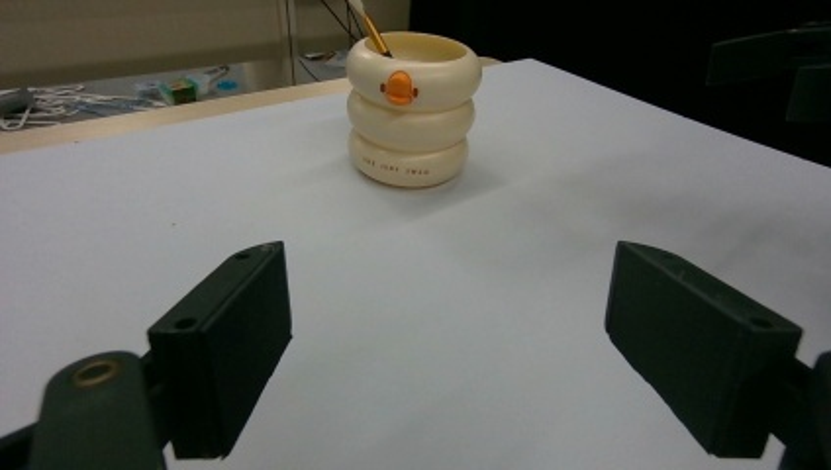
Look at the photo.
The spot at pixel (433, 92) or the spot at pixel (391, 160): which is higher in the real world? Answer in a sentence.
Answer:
The spot at pixel (433, 92) is higher.
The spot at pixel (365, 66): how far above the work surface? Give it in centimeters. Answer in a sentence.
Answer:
It's 9.3 cm up.
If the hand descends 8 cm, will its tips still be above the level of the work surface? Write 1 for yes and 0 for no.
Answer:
1
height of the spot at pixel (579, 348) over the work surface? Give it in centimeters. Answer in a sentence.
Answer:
Its height is 0.0 cm.
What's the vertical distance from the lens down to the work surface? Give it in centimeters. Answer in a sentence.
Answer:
The camera is at 18.9 cm.
